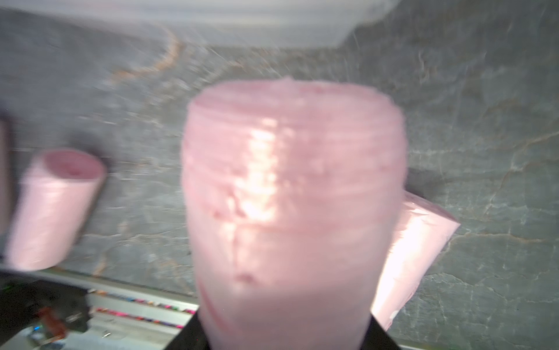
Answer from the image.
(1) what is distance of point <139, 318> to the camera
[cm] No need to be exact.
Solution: 27 centimeters
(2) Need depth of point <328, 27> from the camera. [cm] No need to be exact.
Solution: 16 centimeters
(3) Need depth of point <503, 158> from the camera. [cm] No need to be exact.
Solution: 17 centimeters
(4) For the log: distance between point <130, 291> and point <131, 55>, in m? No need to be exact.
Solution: 0.27 meters
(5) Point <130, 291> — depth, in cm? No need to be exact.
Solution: 26 centimeters
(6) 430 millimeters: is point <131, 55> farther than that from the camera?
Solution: nope
